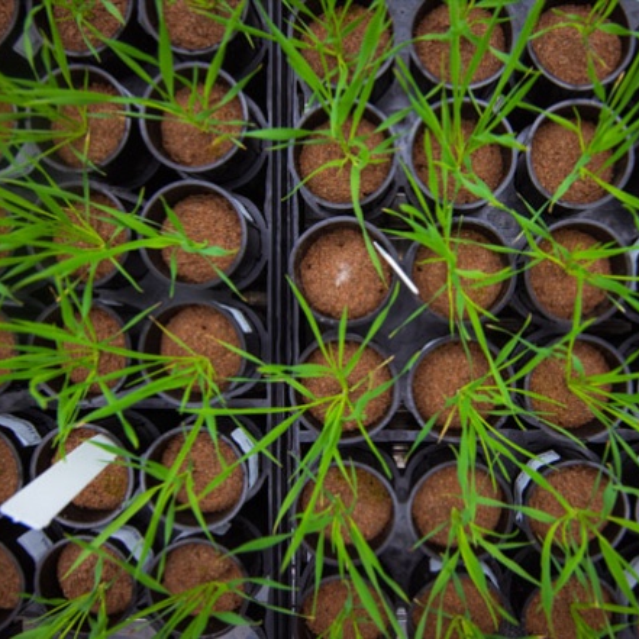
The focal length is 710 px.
I'm curious how wide the narrow white tag at x=58, y=484 is. Report lengths in centimetres. Reply in plain English.

Something like 2.0 centimetres.

Find the distance between the narrow white tag at x=58, y=484 and the camera. Report lengths in centimetres. Reply in plain English.

About 38.3 centimetres from the camera.

